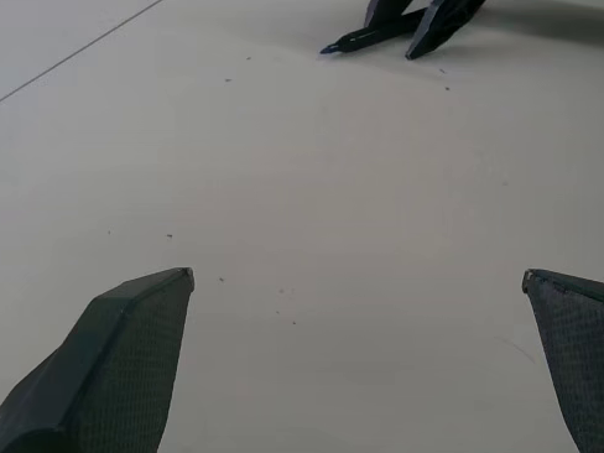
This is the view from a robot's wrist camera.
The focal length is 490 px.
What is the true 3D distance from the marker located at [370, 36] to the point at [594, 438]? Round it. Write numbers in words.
ten inches
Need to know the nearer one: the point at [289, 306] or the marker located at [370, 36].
the point at [289, 306]
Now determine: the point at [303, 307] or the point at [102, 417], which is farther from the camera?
the point at [303, 307]
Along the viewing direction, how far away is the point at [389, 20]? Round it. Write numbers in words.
twelve inches
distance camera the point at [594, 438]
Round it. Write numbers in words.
three inches
